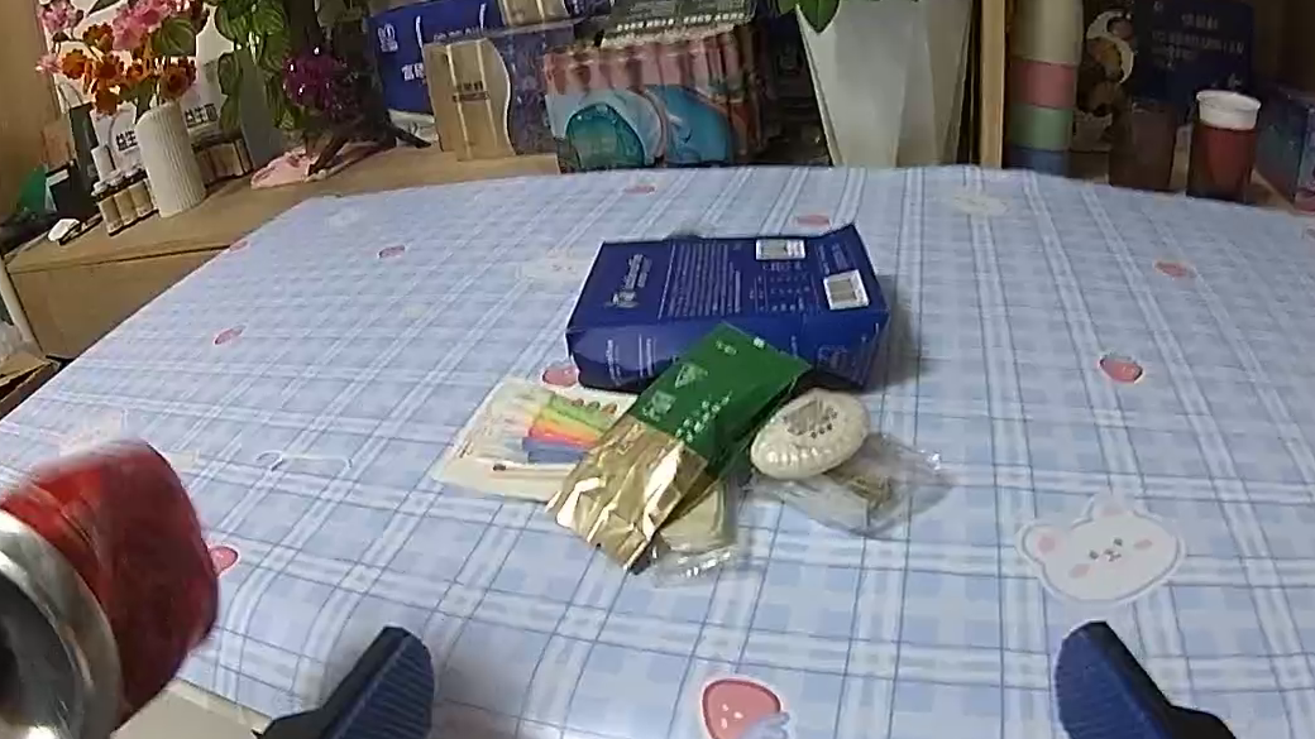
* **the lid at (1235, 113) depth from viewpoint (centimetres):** 58.7
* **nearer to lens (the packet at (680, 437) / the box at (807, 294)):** packet
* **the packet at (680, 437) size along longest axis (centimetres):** 11.3
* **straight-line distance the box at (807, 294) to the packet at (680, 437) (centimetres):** 11.5
